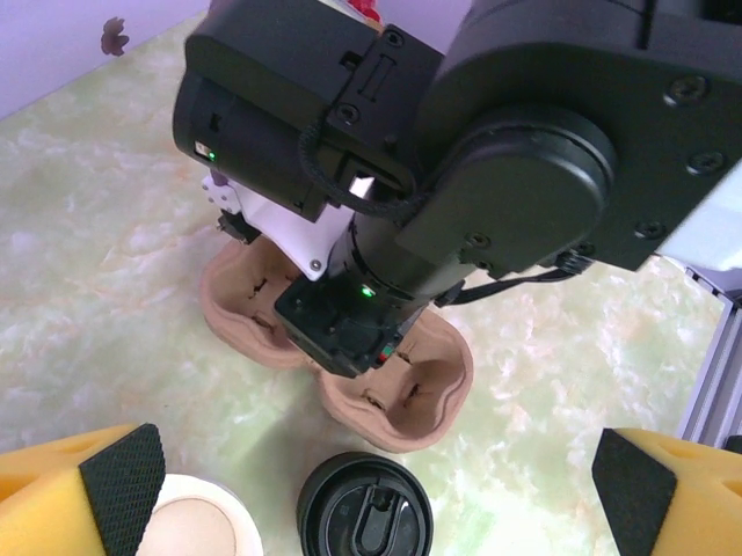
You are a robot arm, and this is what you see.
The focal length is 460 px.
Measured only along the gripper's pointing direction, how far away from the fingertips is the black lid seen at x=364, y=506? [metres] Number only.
0.113
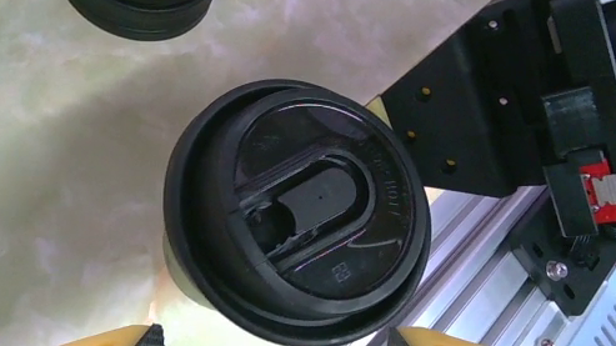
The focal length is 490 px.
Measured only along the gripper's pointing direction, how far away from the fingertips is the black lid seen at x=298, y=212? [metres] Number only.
0.049
